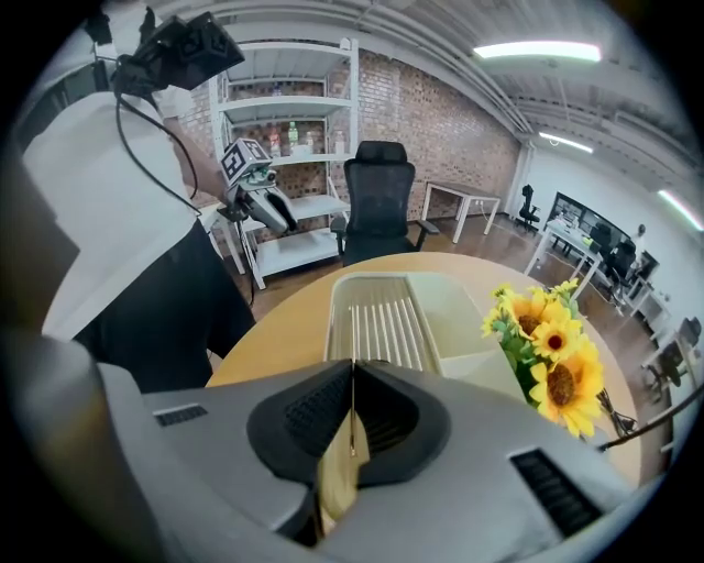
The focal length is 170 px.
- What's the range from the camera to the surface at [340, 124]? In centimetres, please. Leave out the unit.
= 140.1
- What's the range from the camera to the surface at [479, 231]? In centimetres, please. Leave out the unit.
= 261.7
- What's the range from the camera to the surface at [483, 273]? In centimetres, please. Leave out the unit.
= 41.2
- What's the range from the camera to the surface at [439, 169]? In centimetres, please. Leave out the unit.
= 228.0
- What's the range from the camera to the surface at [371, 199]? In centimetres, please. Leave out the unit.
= 112.5
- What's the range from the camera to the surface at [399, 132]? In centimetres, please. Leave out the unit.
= 170.2
